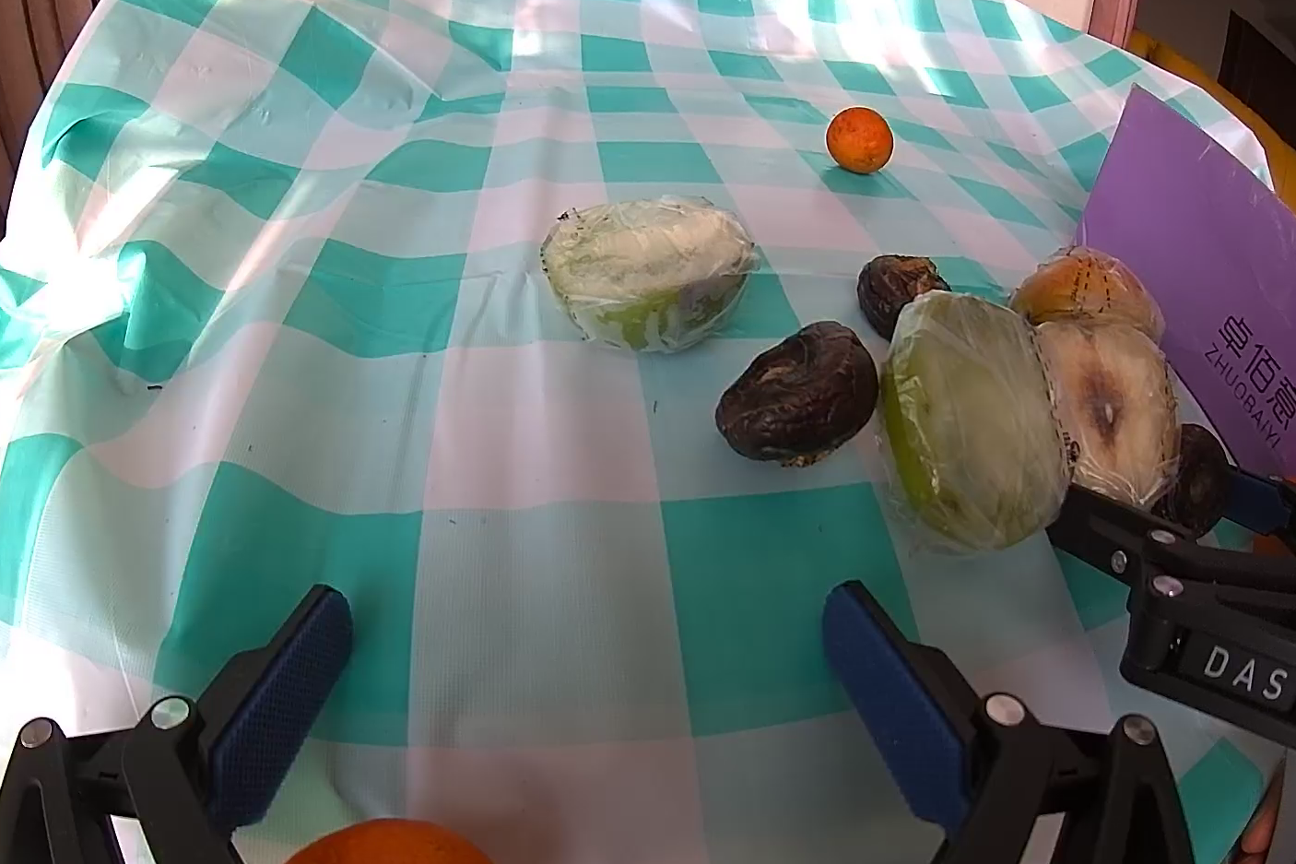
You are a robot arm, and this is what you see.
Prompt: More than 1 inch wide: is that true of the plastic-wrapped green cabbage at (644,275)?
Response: Yes.

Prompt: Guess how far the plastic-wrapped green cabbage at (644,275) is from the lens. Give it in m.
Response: ~0.135 meters.

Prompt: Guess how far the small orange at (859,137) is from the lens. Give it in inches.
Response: ~9.6 inches.

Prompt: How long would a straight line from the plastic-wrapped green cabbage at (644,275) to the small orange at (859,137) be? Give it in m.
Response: ~0.204 meters.

